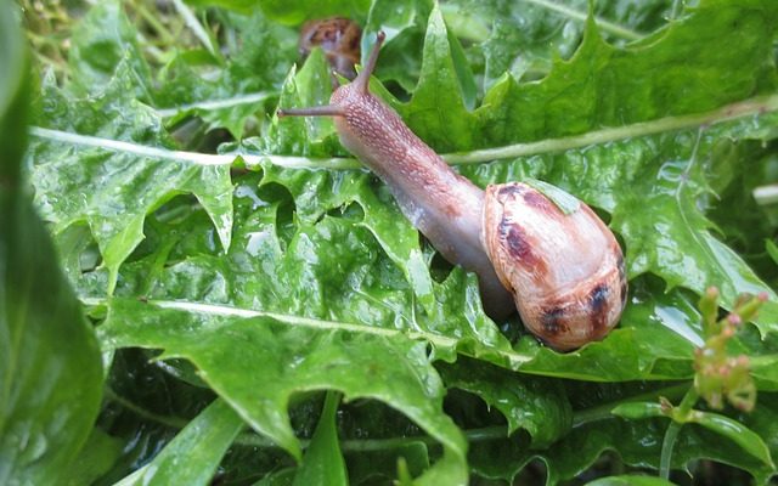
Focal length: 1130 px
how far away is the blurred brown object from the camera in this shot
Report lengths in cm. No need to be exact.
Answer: approximately 23 cm
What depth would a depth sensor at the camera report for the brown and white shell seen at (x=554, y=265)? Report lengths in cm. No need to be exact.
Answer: approximately 19 cm
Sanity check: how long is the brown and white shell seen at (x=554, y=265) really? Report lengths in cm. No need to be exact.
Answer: approximately 3 cm
